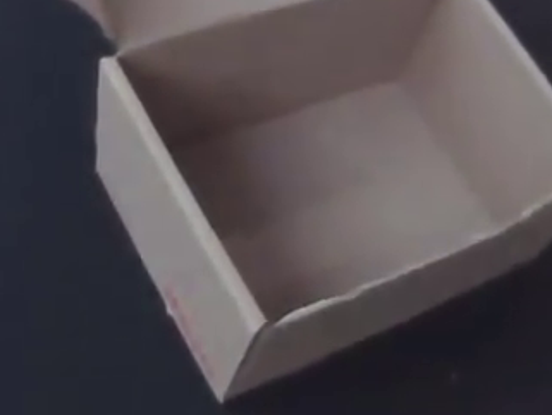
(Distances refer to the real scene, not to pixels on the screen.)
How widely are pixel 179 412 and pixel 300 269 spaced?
8.7 cm

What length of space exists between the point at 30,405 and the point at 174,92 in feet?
0.48

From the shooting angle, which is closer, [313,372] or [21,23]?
[313,372]

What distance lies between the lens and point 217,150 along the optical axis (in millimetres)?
452

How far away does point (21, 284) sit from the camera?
400mm

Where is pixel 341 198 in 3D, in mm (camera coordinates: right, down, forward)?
(31, -4, 452)

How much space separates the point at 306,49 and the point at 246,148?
0.06 meters

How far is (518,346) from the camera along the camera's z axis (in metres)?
0.43

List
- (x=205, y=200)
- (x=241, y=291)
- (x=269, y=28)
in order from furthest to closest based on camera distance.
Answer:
(x=205, y=200), (x=269, y=28), (x=241, y=291)

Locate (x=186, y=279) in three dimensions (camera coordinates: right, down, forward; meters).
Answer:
(-0.034, 0.028, 0.363)

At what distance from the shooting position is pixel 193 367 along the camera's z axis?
1.302 ft

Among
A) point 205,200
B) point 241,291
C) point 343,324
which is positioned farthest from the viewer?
point 205,200

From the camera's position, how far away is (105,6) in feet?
1.18

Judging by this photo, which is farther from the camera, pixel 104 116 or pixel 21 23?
pixel 21 23

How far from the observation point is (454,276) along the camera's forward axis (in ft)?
1.27

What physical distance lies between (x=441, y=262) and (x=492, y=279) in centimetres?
11.4

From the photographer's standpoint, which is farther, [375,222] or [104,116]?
[375,222]

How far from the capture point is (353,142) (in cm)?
47.0

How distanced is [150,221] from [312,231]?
0.292ft

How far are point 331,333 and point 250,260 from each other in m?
0.07

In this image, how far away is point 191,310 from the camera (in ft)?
1.22

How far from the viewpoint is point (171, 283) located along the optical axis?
0.39m

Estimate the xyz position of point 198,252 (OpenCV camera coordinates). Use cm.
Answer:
(-2.7, 1.6, 33.4)
